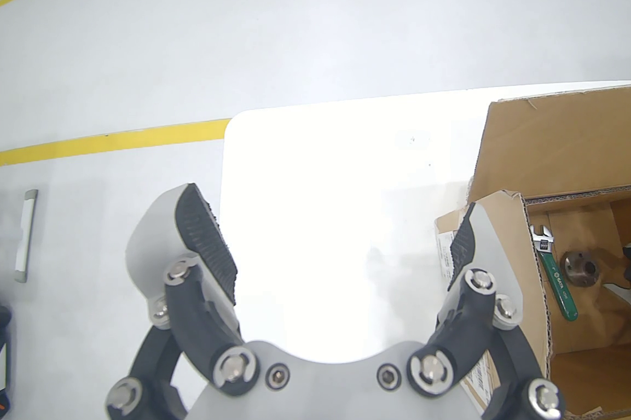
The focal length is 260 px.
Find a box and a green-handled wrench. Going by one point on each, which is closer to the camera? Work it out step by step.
Box: at (597, 165), depth ≈ 24.8 cm
Green-handled wrench: at (544, 241), depth ≈ 40.3 cm
Compare the depths: 24.8 < 40.3
Closer to the camera: box
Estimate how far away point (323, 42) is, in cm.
127.1
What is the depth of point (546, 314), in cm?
16.3
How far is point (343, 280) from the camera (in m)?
0.443
